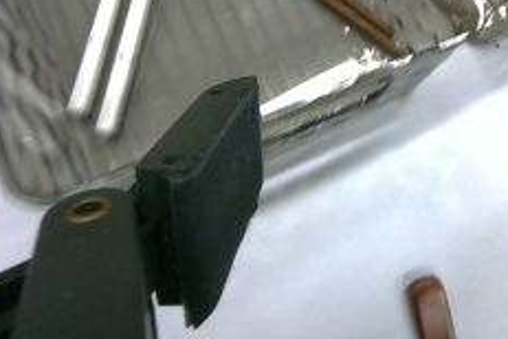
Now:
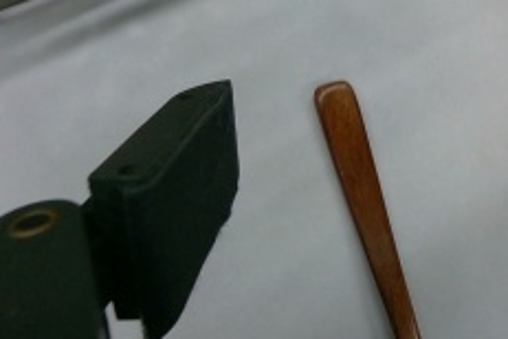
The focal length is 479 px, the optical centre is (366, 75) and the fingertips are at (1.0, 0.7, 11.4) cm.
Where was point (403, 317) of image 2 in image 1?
out of view
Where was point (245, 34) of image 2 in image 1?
[347, 226]
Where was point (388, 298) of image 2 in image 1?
out of view
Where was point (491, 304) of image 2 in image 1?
out of view
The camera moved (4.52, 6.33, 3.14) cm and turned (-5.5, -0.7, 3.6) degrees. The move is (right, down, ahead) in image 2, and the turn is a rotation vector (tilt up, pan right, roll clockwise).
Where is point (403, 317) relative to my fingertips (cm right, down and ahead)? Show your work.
Same point in image 1: out of view, so can't triangulate
Depth by eye: about 17.2 cm
Right of the camera = (x - centre x) * depth / focal length = (403 - 366) * 17.2 / 479 = 1.3 cm
Down from the camera = (y - centre y) * depth / focal length = (317 - 75) * 17.2 / 479 = 8.7 cm
From the fingertips = (right, down, depth) - fingertips = (1.3, 8.7, 17.2) - (1.0, 0.7, 11.4) = (0.3, 8.0, 5.8) cm
Between the fingers? no
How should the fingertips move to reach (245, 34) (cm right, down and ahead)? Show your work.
Same point in image 1: (347, 226)
Lens distortion: small
Without the rotation = (347, 226) rotated by (5.5, 0.7, -3.6) degrees = (361, 177)
Shift in y = 177 - 34 = 143 px
Pixels from centre = 177 - 75 = 102 px
Depth = (focal length * move down - pixels from centre * move ahead) / shift = (479 * 6.33 - 102 * 3.14) / 143 = (3032.07 - 320.28) / 143 = 2711.79 / 143 = 19.0 cm
Right of the camera = (x - centre x) * depth / focal length = (245 - 366) * 19.0 / 479 = -4.8 cm
Down from the camera = (y - centre y) * depth / focal length = (34 - 75) * 19.0 / 479 = -1.6 cm
From the fingertips = (right, down, depth) - fingertips = (-4.8, -1.6, 19.0) - (1.0, 0.7, 11.4) = (-5.8, -2.3, 7.6) cm
Between the fingers? no
